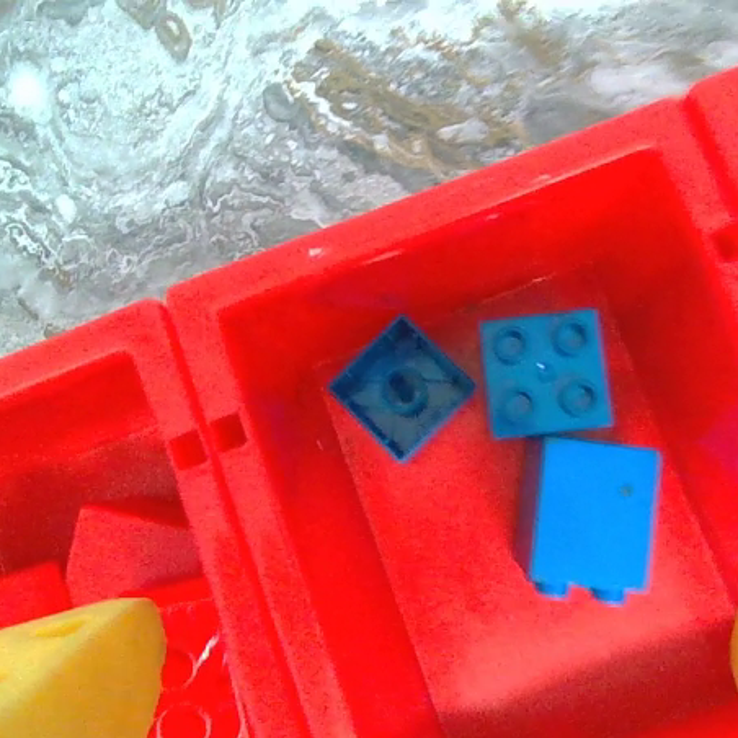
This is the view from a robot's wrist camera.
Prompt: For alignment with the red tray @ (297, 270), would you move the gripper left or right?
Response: Left.

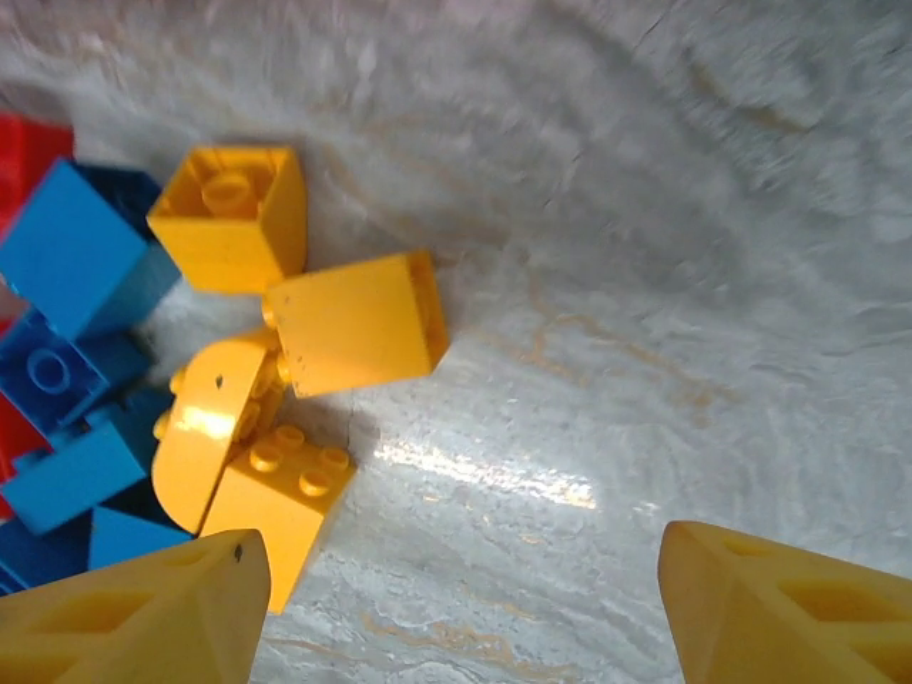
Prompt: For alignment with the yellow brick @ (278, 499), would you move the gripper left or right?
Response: Left.

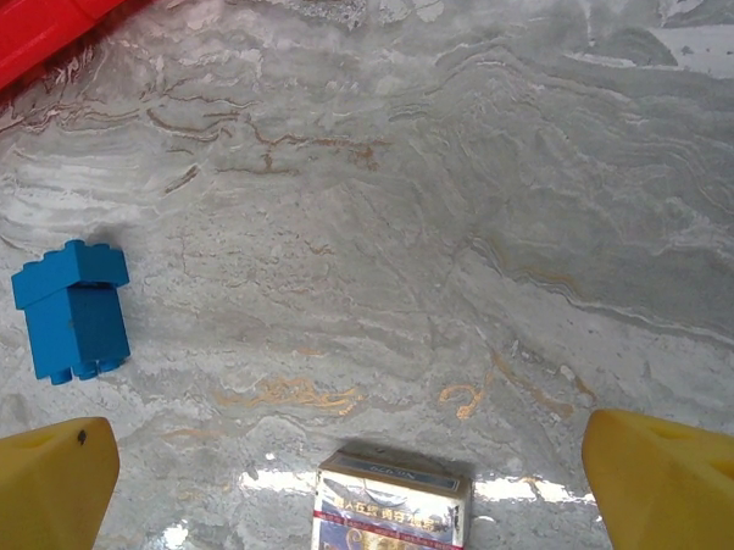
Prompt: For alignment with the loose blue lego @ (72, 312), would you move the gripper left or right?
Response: Left.

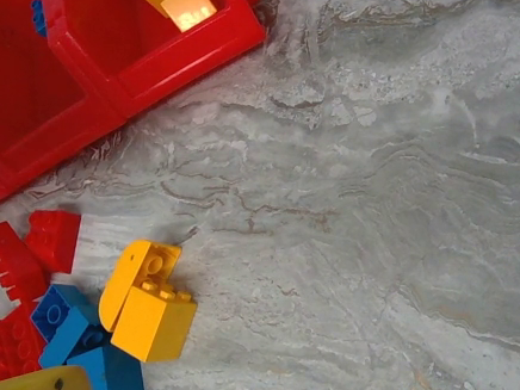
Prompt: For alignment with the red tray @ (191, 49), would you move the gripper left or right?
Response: Left.

